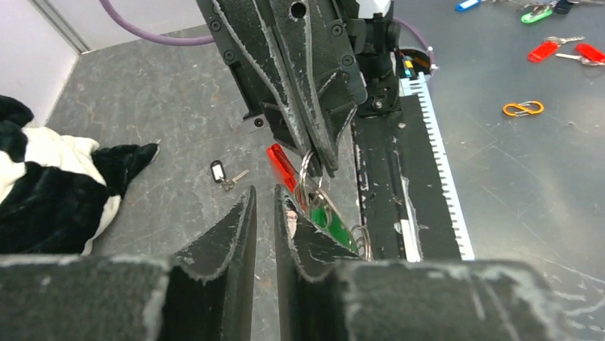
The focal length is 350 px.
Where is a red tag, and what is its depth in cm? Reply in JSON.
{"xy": [548, 46], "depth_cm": 55.8}
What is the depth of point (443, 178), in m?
0.492
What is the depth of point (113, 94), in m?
0.820
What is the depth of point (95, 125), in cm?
77.6
